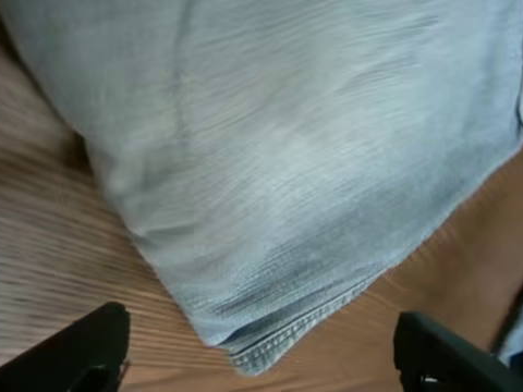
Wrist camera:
viewer distance to the cloth at (296, 124): 6.5 inches
the cloth at (296, 124) left-right relation to gripper: Right
the cloth at (296, 124) above/below tool axis (wrist cam): Up by 1.2 inches
